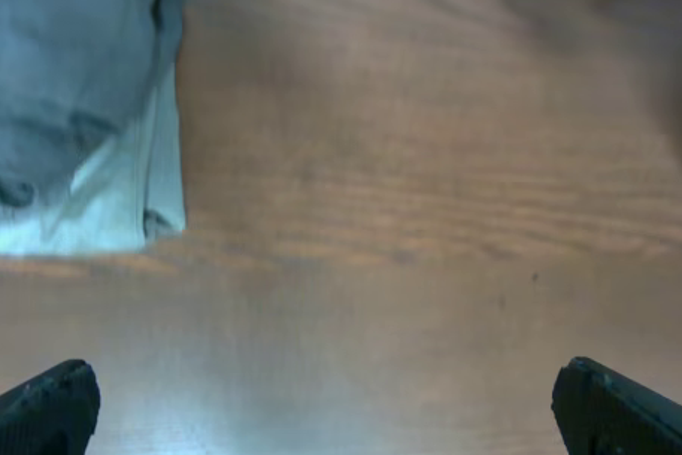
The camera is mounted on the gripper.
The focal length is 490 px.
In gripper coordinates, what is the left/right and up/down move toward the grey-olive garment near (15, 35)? To line the gripper up with the grey-olive garment near (15, 35) in its own frame, it should move 18.7 centimeters left and 4.1 centimeters up.
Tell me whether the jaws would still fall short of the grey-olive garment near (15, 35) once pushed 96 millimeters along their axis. Yes
